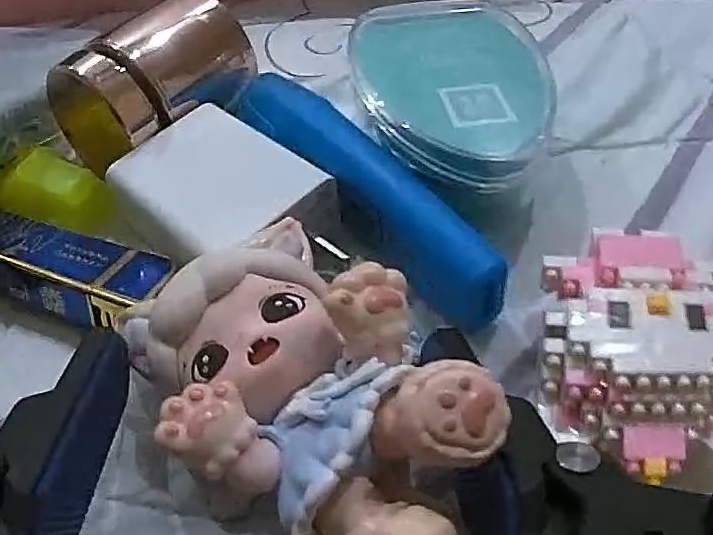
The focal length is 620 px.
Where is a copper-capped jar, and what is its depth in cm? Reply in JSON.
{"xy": [140, 76], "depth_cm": 17.0}
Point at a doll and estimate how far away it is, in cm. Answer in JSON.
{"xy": [295, 392], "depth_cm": 9.2}
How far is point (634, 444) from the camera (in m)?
0.083
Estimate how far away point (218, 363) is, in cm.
9.7
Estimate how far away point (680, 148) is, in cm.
15.3
